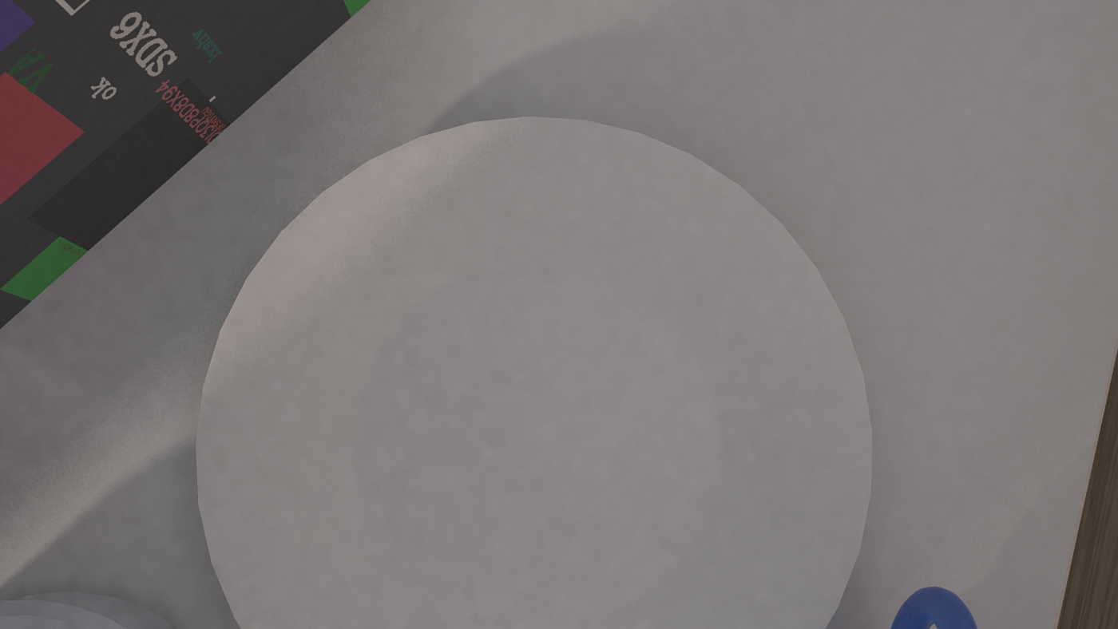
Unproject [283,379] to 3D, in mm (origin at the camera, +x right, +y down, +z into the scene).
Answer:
(-91, 21, 337)

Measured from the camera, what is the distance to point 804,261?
335 millimetres

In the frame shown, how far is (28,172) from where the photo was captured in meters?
0.299

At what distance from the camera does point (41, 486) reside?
0.344 metres

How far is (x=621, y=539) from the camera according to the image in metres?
0.336

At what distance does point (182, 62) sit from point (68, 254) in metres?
0.084

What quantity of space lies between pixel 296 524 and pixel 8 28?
6.57 inches

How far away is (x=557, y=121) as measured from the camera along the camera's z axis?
1.128ft

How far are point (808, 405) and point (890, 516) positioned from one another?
0.160ft

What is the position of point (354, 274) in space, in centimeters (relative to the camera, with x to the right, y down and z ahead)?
(-6.9, -1.3, 34.4)

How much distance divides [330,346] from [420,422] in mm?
39

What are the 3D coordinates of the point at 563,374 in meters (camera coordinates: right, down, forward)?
(0.001, 0.020, 0.346)

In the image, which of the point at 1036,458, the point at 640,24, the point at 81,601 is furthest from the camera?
the point at 640,24

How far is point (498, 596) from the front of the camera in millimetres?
333

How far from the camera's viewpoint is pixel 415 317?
350mm

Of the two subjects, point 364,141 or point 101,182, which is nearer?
point 101,182

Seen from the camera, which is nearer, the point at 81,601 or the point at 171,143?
the point at 81,601

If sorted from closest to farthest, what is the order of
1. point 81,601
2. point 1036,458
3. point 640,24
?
1. point 81,601
2. point 1036,458
3. point 640,24

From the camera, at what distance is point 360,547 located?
0.334m

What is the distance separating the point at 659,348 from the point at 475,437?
0.225 ft

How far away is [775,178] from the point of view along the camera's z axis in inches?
14.24

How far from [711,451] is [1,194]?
23.1 centimetres
